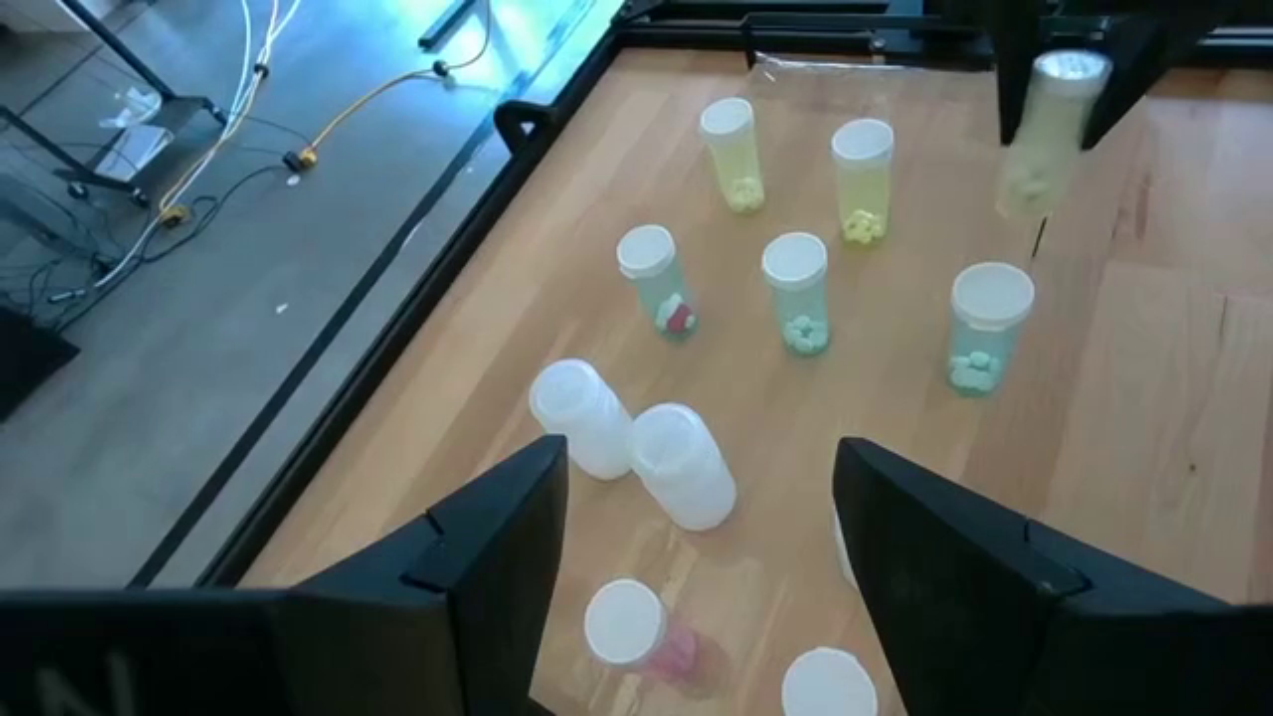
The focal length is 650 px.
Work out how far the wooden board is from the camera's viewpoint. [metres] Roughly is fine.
0.38 m
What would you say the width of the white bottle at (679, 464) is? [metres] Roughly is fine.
0.03 m
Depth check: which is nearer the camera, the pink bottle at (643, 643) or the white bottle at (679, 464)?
the pink bottle
